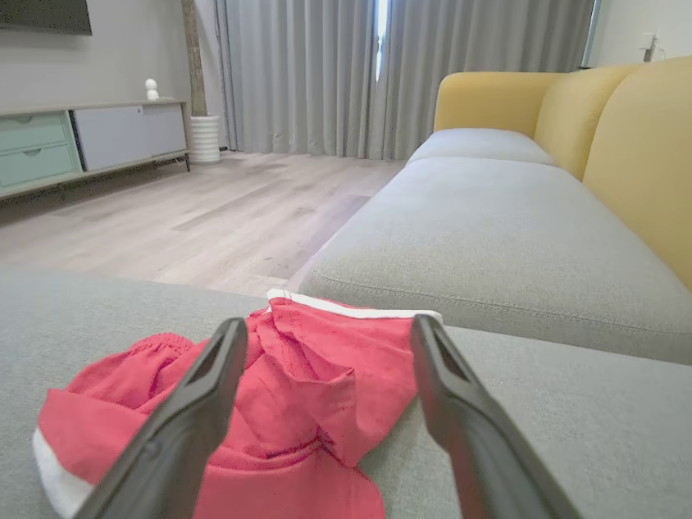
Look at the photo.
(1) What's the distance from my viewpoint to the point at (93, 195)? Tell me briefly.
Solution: Depth: 7.6 feet.
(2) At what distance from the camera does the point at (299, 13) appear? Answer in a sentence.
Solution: It's roughly 11.3 feet from the lens.
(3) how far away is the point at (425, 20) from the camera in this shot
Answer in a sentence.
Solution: The depth is 10.6 feet.
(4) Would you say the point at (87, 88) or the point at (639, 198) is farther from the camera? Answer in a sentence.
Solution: The more distant is the point at (87, 88).
